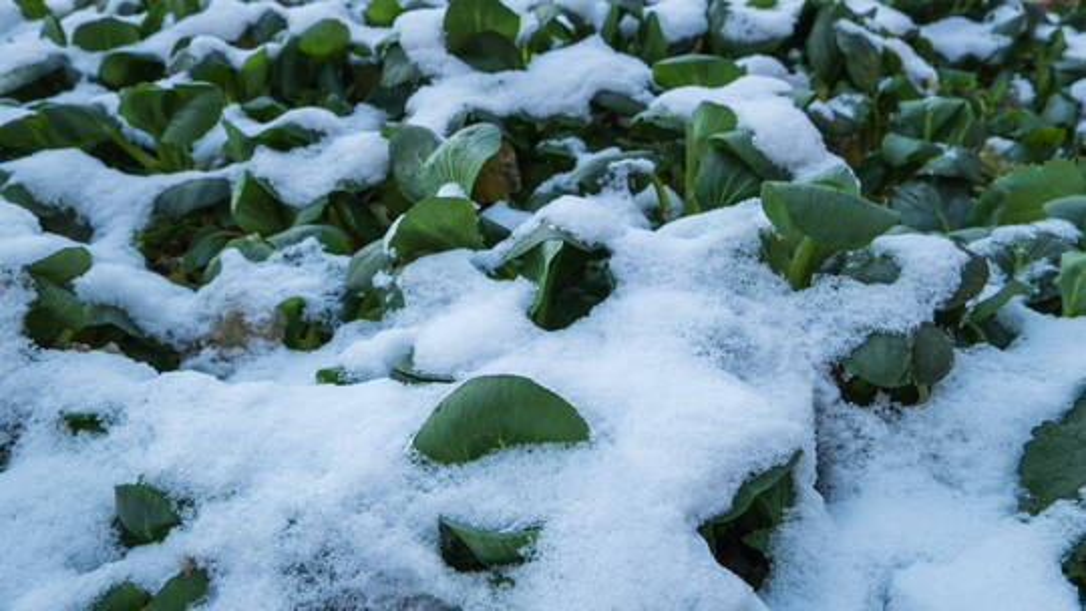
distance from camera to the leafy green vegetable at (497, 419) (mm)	705
